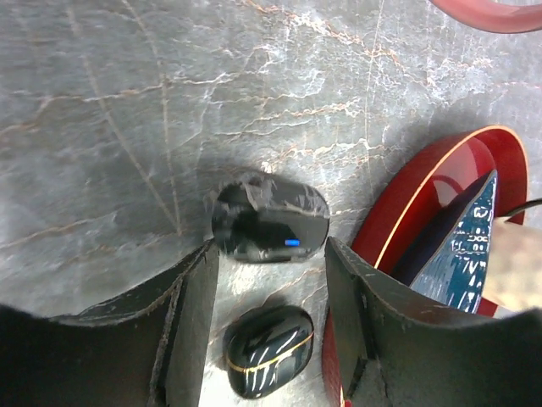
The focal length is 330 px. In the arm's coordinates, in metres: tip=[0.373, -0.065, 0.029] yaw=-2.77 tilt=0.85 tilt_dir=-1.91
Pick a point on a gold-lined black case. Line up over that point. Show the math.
Gold-lined black case: at (269, 349)
Where the gripper would land: (272, 246)
Error right in the picture ≈ 0.000 m
Error up in the picture ≈ -0.057 m
Picture right, in the arm's axes = (cos(yaw), sin(yaw)) = (cos(-2.77), sin(-2.77)) = (-0.932, -0.363)
Picture up, in the arm's axes = (-sin(yaw), cos(yaw)) = (0.363, -0.932)
Move = error right × picture right + error up × picture up = 0.000 × (-0.932, -0.363) + (-0.057) × (0.363, -0.932) = (-0.021, 0.053) m
Goal = tip + move = (0.373, -0.065) + (-0.021, 0.053) = (0.352, -0.012) m
Distance to move = √((-0.021)² + 0.053²) = 0.057 m
Lined up already (within 0.02 m)? 0.057 ≥ 0.02, so no
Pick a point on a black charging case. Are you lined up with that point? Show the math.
Black charging case: at (269, 216)
Where the gripper would land: (272, 246)
Error right in the picture ≈ -0.006 m
Error up in the picture ≈ 0.016 m
Picture right, in the arm's axes = (cos(yaw), sin(yaw)) = (cos(-2.77), sin(-2.77)) = (-0.932, -0.363)
Picture up, in the arm's axes = (-sin(yaw), cos(yaw)) = (0.363, -0.932)
Move = error right × picture right + error up × picture up = -0.006 × (-0.932, -0.363) + 0.016 × (0.363, -0.932) = (0.011, -0.013) m
Goal = tip + move = (0.373, -0.065) + (0.011, -0.013) = (0.384, -0.078) m
Distance to move = √(0.011² + (-0.013)²) = 0.017 m
Lined up (within 0.02 m)? 0.017 < 0.02, so yes
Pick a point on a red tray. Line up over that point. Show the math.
Red tray: at (398, 203)
Where the gripper would land: (272, 246)
Error right in the picture ≈ 0.100 m
Error up in the picture ≈ 0.003 m
Picture right, in the arm's axes = (cos(yaw), sin(yaw)) = (cos(-2.77), sin(-2.77)) = (-0.932, -0.363)
Picture up, in the arm's axes = (-sin(yaw), cos(yaw)) = (0.363, -0.932)
Move = error right × picture right + error up × picture up = 0.100 × (-0.932, -0.363) + 0.003 × (0.363, -0.932) = (-0.092, -0.039) m
Goal = tip + move = (0.373, -0.065) + (-0.092, -0.039) = (0.281, -0.104) m
Distance to move = √((-0.092)² + (-0.039)²) = 0.100 m
Lined up already (within 0.02 m)? 0.100 ≥ 0.02, so no
